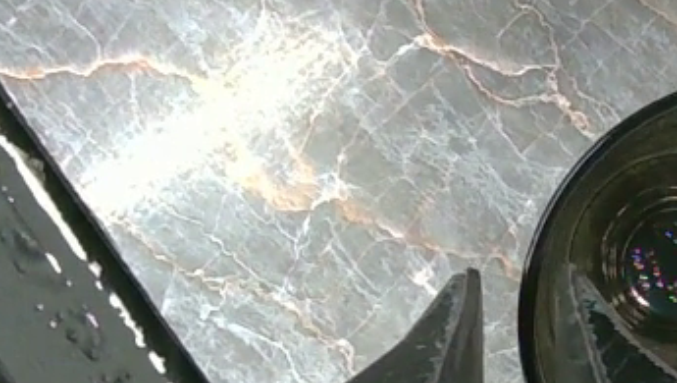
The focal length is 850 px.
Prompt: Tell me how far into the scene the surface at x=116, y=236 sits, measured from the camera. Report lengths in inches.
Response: Its depth is about 10.5 in.

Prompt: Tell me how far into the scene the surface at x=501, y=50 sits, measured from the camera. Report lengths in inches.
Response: Its depth is about 9.5 in.

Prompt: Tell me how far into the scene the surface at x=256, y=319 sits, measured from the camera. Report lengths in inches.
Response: Its depth is about 10.2 in.

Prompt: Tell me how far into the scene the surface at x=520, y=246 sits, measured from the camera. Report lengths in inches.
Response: Its depth is about 9.5 in.

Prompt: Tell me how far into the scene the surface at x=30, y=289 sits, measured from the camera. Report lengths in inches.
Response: Its depth is about 10.8 in.

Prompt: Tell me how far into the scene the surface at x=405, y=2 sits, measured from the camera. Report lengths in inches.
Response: Its depth is about 9.7 in.

